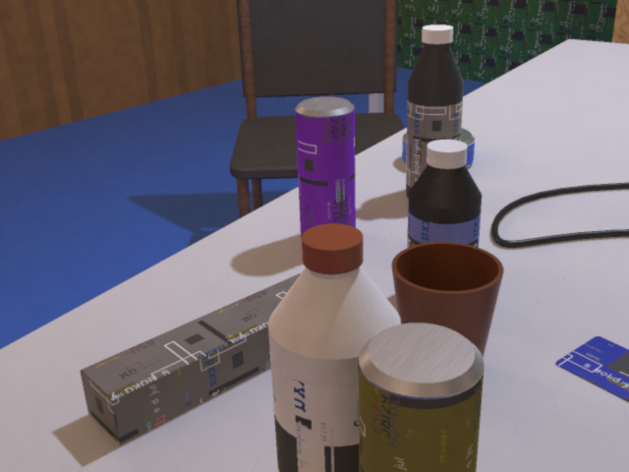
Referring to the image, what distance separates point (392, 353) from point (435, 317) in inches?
6.36

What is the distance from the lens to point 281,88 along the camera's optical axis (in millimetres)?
2070

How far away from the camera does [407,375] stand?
30.7cm

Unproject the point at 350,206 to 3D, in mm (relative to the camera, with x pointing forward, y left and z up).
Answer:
(700, -33, 28)

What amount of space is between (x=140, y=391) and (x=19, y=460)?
84 millimetres

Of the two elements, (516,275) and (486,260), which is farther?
(516,275)

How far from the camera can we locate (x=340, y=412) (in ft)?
1.223

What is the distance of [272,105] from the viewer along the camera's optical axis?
3898 millimetres

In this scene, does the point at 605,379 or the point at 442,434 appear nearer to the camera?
the point at 442,434

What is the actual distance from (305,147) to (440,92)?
0.543 feet

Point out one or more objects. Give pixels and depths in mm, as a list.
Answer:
- cup (448, 275): 534 mm
- box (182, 366): 488 mm

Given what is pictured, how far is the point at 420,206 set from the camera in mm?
576

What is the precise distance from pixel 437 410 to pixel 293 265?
0.390 meters

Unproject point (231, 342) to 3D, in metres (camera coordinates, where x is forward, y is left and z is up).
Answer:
(0.511, 0.056, -0.072)

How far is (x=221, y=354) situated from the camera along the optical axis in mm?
508

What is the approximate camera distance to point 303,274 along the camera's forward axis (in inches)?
14.83

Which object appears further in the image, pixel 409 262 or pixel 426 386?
pixel 409 262

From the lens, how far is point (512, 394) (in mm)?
508
